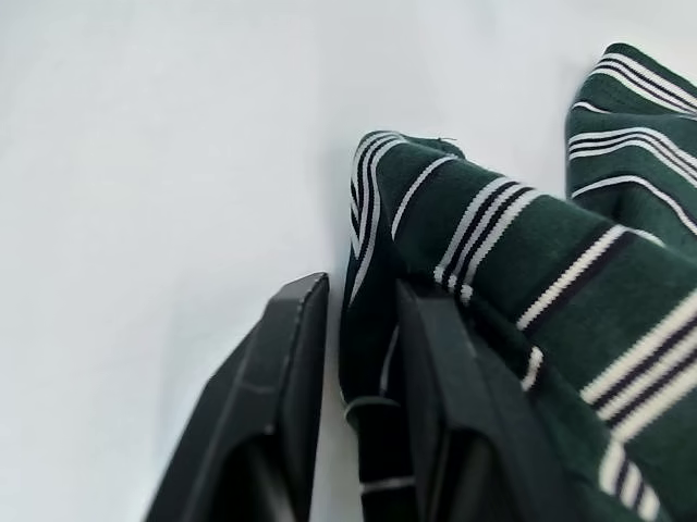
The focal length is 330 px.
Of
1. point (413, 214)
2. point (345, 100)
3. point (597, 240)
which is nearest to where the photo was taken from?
point (597, 240)

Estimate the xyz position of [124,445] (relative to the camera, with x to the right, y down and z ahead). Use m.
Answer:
(-0.058, 0.043, 0.084)

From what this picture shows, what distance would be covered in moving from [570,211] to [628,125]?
0.379ft

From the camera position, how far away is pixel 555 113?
0.139 meters

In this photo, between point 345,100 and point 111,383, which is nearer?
point 111,383

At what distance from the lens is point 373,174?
0.102 metres

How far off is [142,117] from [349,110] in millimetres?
73

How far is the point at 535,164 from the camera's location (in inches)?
5.08

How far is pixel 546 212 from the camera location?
6.9 cm

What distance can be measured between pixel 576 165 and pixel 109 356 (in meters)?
0.182

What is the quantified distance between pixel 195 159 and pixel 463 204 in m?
0.089

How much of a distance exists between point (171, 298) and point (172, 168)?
45 mm

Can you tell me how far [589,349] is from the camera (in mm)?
62

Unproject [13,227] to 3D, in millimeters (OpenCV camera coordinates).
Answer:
(-104, -15, 100)

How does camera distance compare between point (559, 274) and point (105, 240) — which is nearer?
point (559, 274)

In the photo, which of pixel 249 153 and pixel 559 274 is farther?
pixel 249 153

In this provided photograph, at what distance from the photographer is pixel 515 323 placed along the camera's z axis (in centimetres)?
7.2

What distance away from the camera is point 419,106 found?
12.9 cm

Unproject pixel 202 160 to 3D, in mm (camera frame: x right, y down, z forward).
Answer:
(-51, -39, 112)

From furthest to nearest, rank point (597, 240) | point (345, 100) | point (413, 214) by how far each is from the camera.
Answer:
point (345, 100), point (413, 214), point (597, 240)

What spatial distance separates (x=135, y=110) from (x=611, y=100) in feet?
0.647

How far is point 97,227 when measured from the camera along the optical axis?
0.102m

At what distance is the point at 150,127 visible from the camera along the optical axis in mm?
115
